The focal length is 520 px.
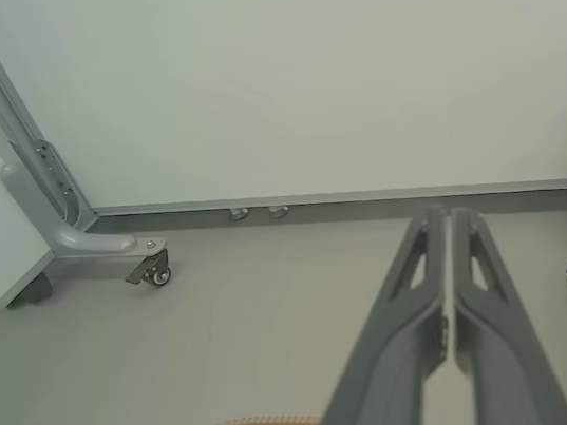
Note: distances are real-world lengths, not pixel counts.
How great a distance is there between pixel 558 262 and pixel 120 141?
0.784 meters

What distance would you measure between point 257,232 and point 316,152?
0.233m

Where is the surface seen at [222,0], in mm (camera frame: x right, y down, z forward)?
(-88, -312, 794)

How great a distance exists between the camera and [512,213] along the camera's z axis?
855 mm

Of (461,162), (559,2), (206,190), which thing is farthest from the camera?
(206,190)

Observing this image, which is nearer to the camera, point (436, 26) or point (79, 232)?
point (436, 26)

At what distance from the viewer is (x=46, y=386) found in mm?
906

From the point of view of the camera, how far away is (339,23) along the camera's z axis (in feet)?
2.465

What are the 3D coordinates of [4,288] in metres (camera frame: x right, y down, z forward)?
(-0.430, 0.118, 0.973)

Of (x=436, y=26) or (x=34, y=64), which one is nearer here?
(x=436, y=26)

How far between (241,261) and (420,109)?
16.99 inches

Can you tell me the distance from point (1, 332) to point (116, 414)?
1.162 ft

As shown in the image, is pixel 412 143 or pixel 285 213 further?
pixel 285 213

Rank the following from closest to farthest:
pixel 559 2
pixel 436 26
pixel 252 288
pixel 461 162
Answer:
pixel 559 2
pixel 436 26
pixel 461 162
pixel 252 288

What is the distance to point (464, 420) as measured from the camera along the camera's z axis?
0.591m

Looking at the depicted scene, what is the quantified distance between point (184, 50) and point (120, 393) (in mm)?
518

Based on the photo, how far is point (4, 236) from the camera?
0.976 meters

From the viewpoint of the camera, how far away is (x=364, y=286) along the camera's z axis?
2.740ft

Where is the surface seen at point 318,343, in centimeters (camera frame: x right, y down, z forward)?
(5.3, 18.9, 77.8)

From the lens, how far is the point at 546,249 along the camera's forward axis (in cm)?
76.2

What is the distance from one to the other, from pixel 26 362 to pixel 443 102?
781mm

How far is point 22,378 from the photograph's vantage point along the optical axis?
3.075 ft

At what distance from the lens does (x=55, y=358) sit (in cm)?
95.1
